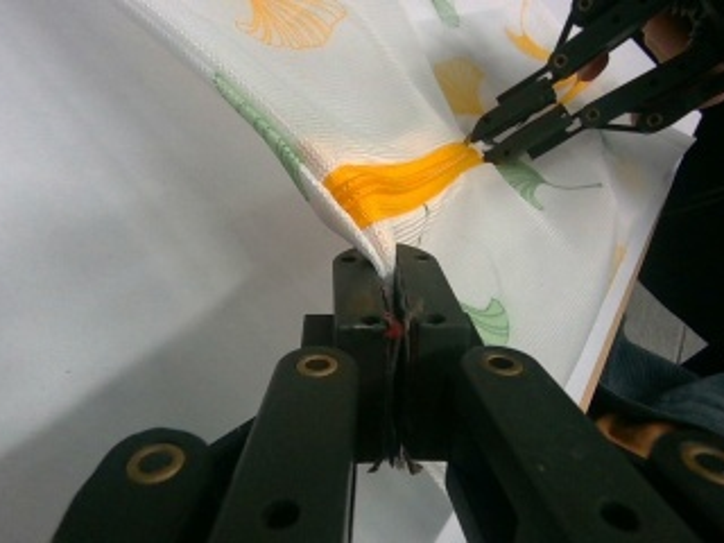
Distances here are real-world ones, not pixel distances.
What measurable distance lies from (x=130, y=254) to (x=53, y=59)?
6.9cm

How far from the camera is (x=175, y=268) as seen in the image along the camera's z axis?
0.446 ft

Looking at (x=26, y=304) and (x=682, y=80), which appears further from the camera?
(x=682, y=80)

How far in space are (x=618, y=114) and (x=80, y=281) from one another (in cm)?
22.3

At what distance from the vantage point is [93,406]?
0.109m

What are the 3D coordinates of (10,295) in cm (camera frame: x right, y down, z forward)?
(-8.3, 0.6, 10.9)

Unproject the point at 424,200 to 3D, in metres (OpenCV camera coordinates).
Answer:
(0.025, -0.029, 0.202)

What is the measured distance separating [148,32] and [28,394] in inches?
4.92

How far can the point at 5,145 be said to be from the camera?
0.124 meters

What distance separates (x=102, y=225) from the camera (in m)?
0.129

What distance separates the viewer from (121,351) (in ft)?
0.384

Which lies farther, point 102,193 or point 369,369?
point 102,193

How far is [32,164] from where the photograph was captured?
12.6 cm

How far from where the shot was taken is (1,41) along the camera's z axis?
13.5 centimetres

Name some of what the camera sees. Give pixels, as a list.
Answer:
- orange zipper [399, 188]

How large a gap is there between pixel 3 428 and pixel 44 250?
4.4 cm

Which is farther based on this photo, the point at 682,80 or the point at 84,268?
the point at 682,80

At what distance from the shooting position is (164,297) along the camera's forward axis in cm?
13.0
